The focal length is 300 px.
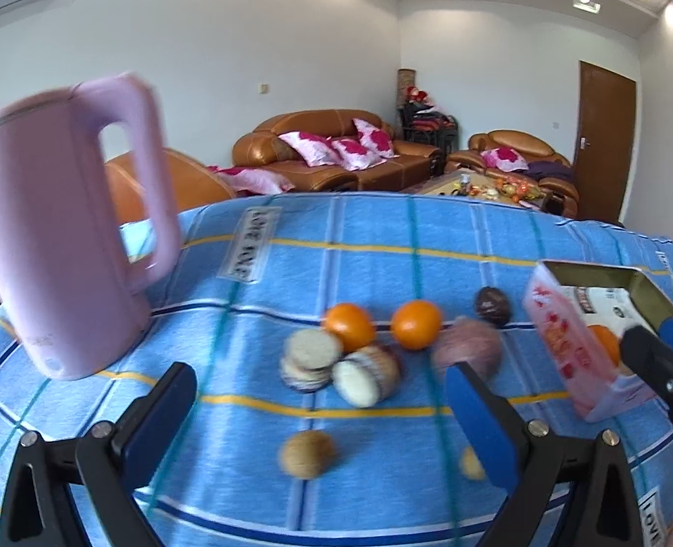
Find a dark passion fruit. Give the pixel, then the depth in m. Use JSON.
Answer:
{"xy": [492, 305], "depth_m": 0.227}

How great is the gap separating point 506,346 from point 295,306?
0.582ft

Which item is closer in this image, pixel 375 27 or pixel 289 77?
pixel 289 77

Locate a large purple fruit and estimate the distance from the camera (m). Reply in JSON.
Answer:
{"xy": [468, 353], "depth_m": 0.160}

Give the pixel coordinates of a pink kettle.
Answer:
[57, 233]

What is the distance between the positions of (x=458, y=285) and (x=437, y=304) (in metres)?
0.033

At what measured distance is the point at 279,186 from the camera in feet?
4.349

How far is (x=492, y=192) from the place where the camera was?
166.5 centimetres

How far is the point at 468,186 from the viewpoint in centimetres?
163.2

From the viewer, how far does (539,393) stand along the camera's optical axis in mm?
168

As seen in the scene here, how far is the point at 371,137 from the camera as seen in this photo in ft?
9.047

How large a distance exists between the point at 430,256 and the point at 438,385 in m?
0.132

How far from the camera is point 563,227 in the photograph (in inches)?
11.91

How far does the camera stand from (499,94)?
3045mm

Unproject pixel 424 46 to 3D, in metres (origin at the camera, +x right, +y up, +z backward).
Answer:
(1.314, 3.253, -3.296)

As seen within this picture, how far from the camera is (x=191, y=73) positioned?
167.5 cm

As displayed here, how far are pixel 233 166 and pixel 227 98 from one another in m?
0.581

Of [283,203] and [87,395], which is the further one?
[283,203]

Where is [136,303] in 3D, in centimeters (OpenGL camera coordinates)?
(-17.0, -2.5, -21.4)
